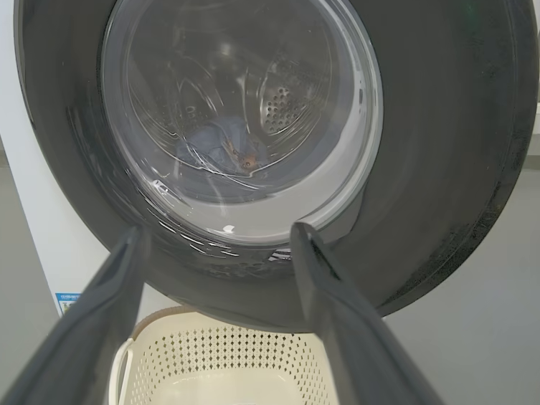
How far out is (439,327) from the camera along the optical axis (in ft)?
2.286

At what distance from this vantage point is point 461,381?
61.0cm

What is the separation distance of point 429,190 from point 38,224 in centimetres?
47.9

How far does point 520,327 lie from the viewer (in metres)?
0.710

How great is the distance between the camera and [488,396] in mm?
592

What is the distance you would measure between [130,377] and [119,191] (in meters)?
0.253

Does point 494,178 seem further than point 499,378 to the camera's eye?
No

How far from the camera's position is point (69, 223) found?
1.513 ft

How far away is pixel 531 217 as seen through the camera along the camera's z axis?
103.3 cm

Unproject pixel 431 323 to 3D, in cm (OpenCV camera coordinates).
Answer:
(29.7, 22.5, 70.3)

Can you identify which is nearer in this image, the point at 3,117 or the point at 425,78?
the point at 425,78

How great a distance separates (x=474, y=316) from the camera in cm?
72.5

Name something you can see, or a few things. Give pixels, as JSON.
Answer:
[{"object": "door glass", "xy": [221, 152]}]

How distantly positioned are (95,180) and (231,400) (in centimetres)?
40.1

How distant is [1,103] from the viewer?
350 mm

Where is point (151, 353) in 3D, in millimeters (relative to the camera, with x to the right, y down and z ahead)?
(-179, 227, 527)

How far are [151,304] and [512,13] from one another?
55.4 centimetres

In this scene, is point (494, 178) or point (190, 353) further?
point (190, 353)
